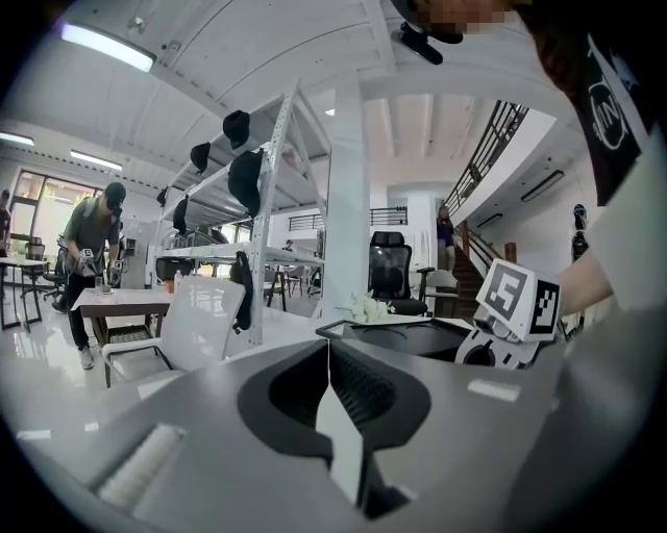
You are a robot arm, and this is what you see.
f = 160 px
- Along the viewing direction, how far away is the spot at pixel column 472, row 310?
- Approximately 238.4 centimetres.
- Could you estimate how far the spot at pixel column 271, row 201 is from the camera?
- Approximately 51.3 centimetres.
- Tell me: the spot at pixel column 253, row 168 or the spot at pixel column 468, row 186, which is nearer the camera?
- The spot at pixel column 253, row 168.
